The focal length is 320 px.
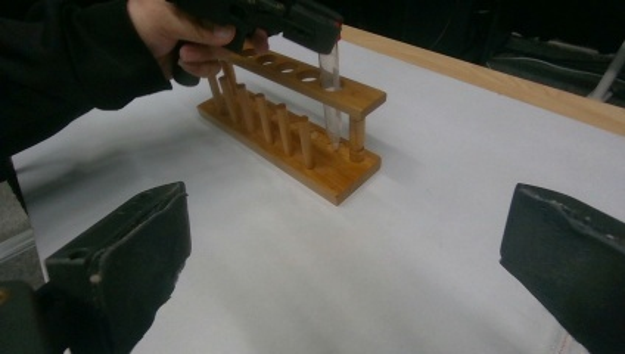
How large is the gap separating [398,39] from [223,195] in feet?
4.71

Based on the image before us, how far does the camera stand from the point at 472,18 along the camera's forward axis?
1445mm

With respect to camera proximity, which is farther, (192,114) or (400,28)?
(400,28)

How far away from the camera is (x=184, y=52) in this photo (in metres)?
0.28

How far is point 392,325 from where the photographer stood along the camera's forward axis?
0.705 ft

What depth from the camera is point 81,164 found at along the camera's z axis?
367 millimetres

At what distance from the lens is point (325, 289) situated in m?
0.24

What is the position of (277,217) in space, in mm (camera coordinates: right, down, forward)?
(-31, 37, 290)

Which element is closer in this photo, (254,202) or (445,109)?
(254,202)

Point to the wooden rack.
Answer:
(295, 126)

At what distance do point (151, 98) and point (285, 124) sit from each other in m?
0.28

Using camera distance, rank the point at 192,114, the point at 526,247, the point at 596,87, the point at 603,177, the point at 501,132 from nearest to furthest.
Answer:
the point at 526,247, the point at 603,177, the point at 501,132, the point at 192,114, the point at 596,87

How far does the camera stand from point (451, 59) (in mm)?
525

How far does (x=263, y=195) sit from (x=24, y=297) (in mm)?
261

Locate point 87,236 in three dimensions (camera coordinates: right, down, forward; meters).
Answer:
(-0.043, 0.012, 0.061)

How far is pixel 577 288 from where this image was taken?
0.217 ft

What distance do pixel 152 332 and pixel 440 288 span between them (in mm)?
206

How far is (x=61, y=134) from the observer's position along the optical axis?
1.370 ft
